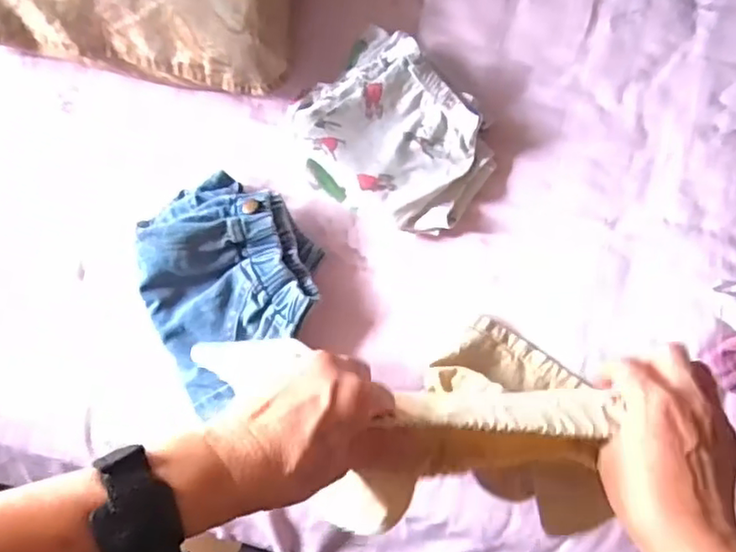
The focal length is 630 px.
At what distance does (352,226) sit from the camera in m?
0.654

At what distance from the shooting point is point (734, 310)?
24.38 inches

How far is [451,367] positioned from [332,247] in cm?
17.7

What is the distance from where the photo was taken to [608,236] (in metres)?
0.624

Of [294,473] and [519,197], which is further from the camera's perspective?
[519,197]

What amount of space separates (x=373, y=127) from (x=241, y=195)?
147 millimetres

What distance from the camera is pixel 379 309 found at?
642 mm

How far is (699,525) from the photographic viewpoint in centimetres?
33.4

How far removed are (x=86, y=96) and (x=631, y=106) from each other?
1.888 feet

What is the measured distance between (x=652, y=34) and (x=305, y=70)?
1.180 ft

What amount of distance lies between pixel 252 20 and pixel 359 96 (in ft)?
0.396

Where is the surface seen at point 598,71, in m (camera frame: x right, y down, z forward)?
(0.237, -0.210, 0.647)

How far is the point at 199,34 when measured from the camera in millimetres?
596

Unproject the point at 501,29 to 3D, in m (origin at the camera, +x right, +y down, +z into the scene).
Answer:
(0.139, -0.257, 0.657)

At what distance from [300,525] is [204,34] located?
0.501m

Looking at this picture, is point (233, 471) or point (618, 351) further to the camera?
point (618, 351)

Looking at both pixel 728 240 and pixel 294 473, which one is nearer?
pixel 294 473

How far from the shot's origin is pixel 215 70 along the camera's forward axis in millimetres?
614

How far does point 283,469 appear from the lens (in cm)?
31.9

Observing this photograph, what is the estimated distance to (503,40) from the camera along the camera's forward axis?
25.80 inches

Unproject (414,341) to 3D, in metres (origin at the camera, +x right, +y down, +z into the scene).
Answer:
(0.047, 0.066, 0.635)
